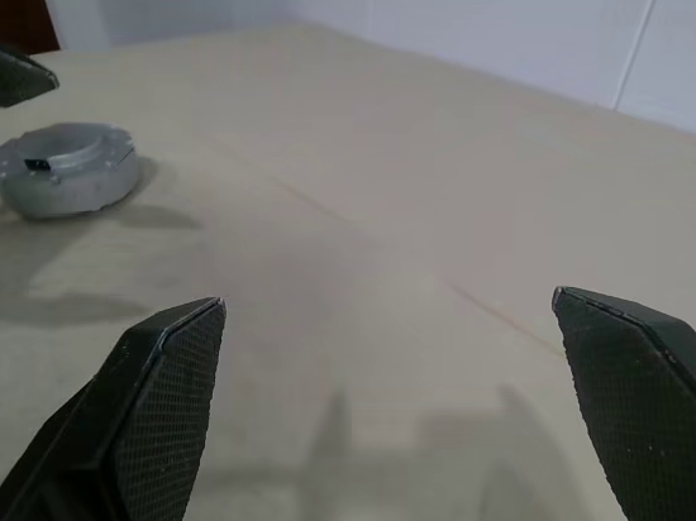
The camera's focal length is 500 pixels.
[request] From where this photo was taken, how far away is the surface at <639, 6> in centimeters? A rough figure will do. Number only.
[reply] 50
[request] Depth of the surface at <5, 149> from the viewer in centimeters? A rough figure will do. Number only.
[reply] 33
[request] Using depth, how far is the surface at <366, 493> from the surface at <341, 434> in centimeters? A rough figure will do. Number only.
[reply] 3
[request] Which object, the surface at <91, 324> or the surface at <341, 434>, has more distance to the camera?
[reply] surface at <91, 324>
[request] Can you tell me which is farther away, the surface at <619, 113> or the surface at <366, 493>?
[reply] surface at <619, 113>
[request] Tell me how far into the scene the surface at <313, 190> sits, measured from the camera. In centimeters, please. A rough figure will do. Number only.
[reply] 38
